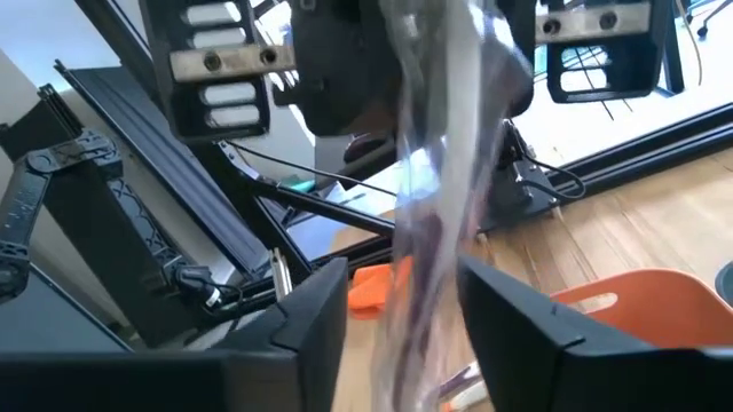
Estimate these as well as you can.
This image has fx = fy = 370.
Figure out whether the surface at x=33, y=108 or the surface at x=109, y=306 is nearer the camera. surface at x=33, y=108
Estimate the distance between the camera and the surface at x=202, y=92. Measure in m. Leave out the unit. 0.144
From where this photo was taken, how far away is the surface at x=199, y=72 in m? Leave out the unit. 0.137
How much distance separates the camera from the surface at x=244, y=165 in m? Leave out the unit. 0.560
Work out how far the surface at x=32, y=180 is from the camera's viewpoint. Measure in m. Leave out the unit. 0.597
